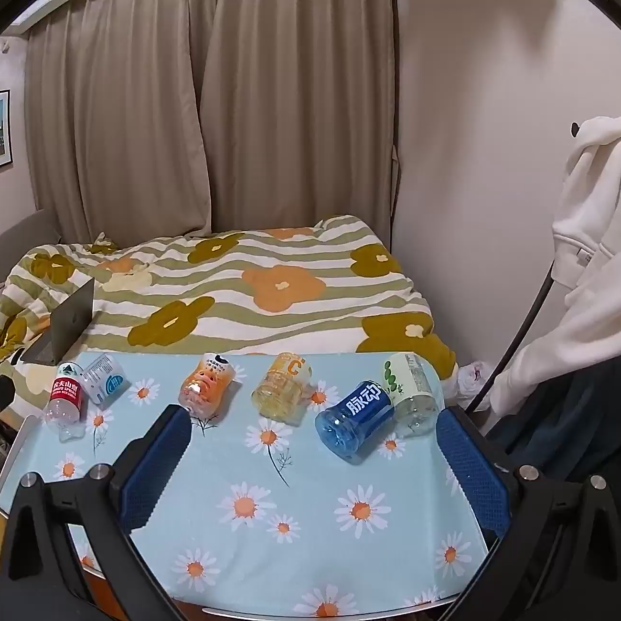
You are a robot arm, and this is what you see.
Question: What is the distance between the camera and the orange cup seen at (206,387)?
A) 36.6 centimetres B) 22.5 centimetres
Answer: A) 36.6 centimetres

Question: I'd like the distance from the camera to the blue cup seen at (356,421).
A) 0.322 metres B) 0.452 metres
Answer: A) 0.322 metres

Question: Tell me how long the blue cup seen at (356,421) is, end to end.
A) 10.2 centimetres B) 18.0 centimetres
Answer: A) 10.2 centimetres

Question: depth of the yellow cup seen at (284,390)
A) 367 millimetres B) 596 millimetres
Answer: A) 367 millimetres

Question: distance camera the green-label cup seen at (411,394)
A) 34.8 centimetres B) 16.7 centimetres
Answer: A) 34.8 centimetres

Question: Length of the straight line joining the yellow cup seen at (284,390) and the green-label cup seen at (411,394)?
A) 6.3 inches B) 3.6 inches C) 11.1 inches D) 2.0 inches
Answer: A) 6.3 inches

